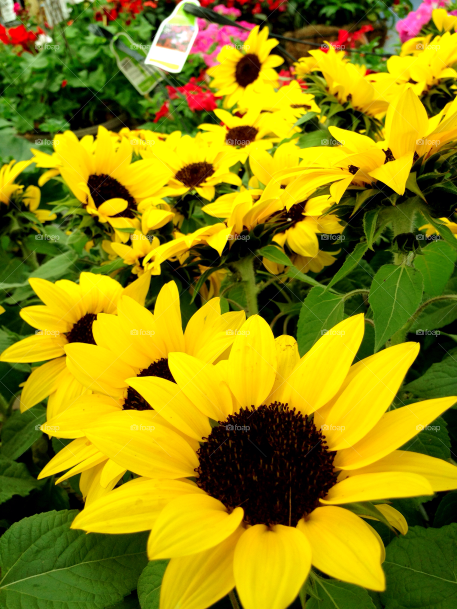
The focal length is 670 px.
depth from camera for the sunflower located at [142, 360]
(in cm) 40.3
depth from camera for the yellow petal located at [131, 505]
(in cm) 28.7
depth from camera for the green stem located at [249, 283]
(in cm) 46.8
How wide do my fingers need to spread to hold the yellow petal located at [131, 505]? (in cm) 2.1
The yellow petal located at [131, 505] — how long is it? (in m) 0.056
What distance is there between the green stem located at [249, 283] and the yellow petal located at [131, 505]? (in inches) 8.5
